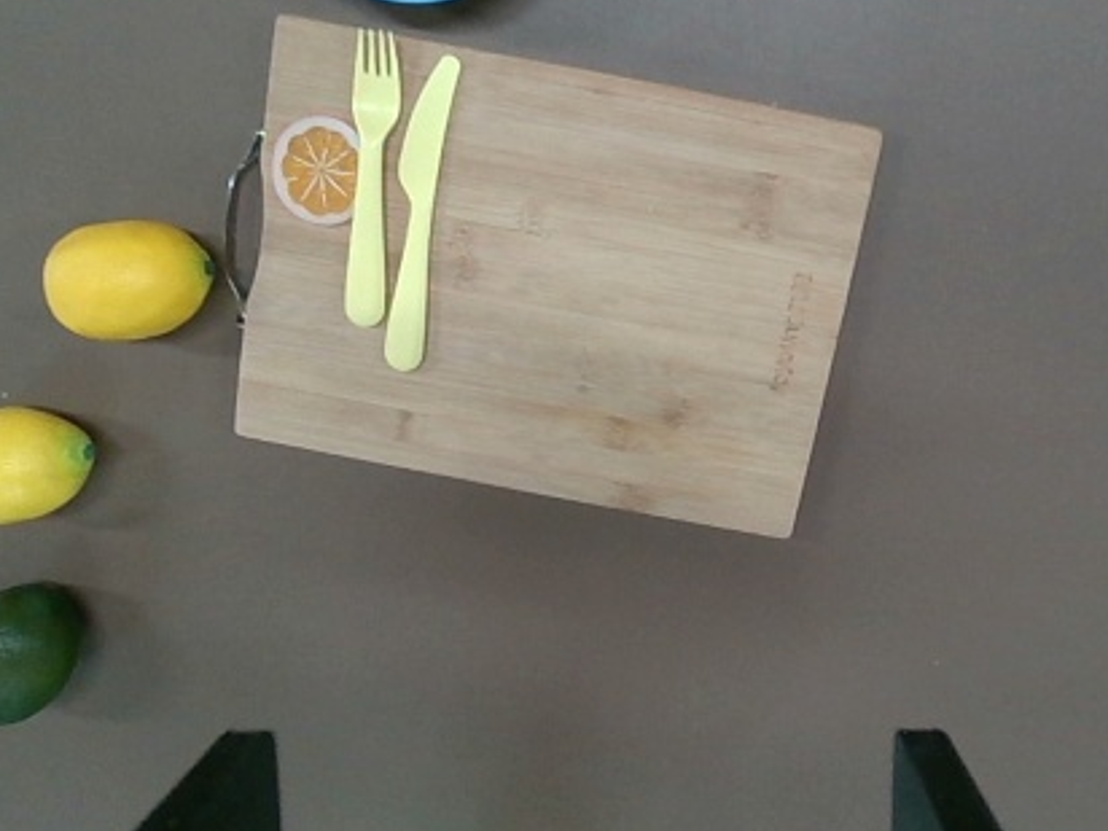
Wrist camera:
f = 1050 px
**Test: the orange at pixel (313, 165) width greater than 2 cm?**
Yes

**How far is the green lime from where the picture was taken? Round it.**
Close to 60 cm.

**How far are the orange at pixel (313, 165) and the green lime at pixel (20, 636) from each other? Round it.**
approx 32 cm

